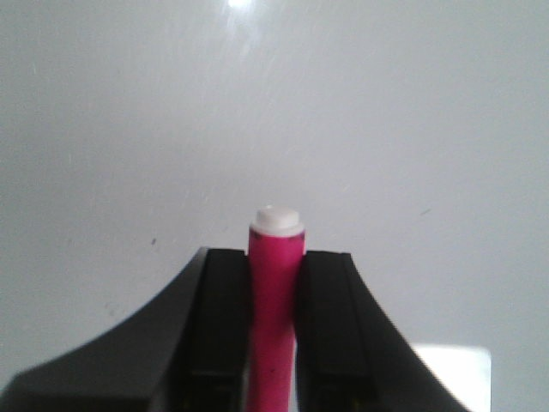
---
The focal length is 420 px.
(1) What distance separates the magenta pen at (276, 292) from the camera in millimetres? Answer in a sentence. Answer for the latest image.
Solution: The depth at the magenta pen at (276, 292) is 108 mm.
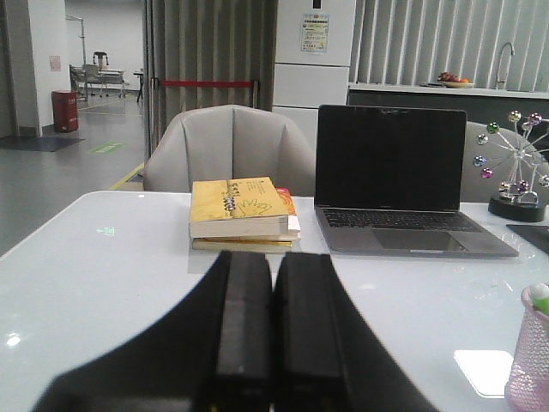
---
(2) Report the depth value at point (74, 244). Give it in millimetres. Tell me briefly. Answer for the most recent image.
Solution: The distance from the camera to point (74, 244) is 659 mm.
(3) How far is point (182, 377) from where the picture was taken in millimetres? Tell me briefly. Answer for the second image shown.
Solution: Point (182, 377) appears at a camera distance of 61 mm.
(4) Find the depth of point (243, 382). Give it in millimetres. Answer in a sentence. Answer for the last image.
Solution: Relative to the camera, point (243, 382) sits at a depth of 68 mm.
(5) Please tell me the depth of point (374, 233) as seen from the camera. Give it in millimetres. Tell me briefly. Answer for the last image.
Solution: The depth at point (374, 233) is 736 mm.
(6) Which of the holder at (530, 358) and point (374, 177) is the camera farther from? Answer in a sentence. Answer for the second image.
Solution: In terms of distance to the camera, between the holder at (530, 358) and point (374, 177) the larger belongs to point (374, 177).
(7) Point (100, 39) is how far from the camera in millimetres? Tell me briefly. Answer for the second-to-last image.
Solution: The depth at point (100, 39) is 208 mm.
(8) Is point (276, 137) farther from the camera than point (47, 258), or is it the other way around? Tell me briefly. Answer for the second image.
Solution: For point (276, 137) versus point (47, 258), the deeper object is point (276, 137).
